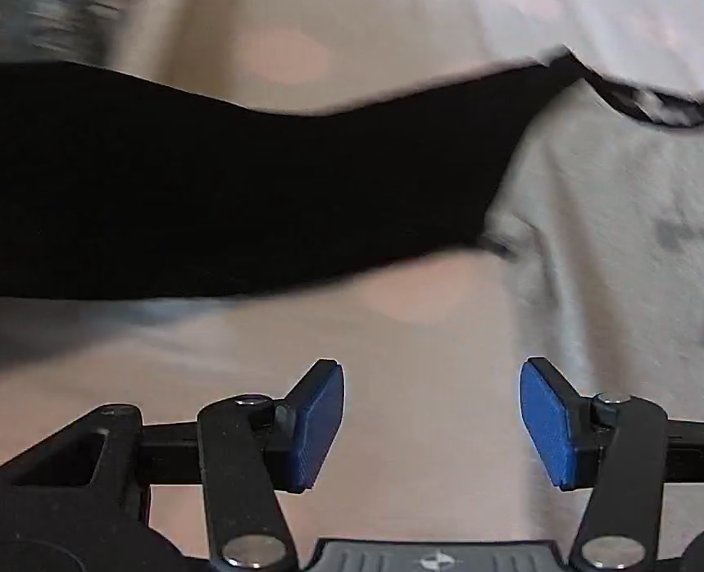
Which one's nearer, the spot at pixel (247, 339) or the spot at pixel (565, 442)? the spot at pixel (565, 442)
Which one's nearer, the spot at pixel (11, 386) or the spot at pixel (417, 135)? the spot at pixel (11, 386)
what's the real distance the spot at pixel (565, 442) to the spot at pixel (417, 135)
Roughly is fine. 311 millimetres
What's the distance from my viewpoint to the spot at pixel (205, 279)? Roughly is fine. 302 millimetres
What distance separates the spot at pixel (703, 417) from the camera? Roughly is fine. 303 millimetres
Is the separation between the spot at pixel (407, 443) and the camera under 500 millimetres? yep
